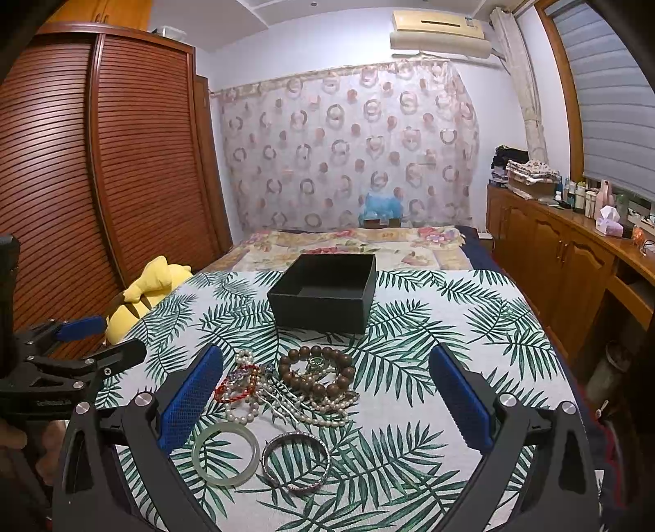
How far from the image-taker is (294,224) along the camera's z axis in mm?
2348

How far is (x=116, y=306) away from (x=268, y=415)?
28.18 inches

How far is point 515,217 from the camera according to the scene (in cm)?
139.5

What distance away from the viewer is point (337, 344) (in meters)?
0.309

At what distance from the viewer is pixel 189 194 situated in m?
1.210

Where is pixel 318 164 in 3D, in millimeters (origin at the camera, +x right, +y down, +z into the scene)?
(-68, -976, 2054)

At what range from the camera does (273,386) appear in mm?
252

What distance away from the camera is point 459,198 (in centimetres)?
189.5

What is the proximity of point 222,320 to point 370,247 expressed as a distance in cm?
105.5

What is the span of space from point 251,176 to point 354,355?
230.4cm

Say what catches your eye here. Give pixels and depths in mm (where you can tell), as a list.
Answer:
- jade bangle (225, 453)
- black box (324, 303): 307 mm

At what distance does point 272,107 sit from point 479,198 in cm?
202.8

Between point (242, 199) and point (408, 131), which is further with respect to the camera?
point (242, 199)

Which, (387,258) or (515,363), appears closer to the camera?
(515,363)

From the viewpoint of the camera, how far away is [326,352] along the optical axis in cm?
28.6

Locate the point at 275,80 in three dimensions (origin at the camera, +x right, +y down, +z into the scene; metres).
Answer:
(-0.458, -1.764, 1.736)

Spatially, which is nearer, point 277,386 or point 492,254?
point 277,386

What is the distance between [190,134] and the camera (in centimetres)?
113.6
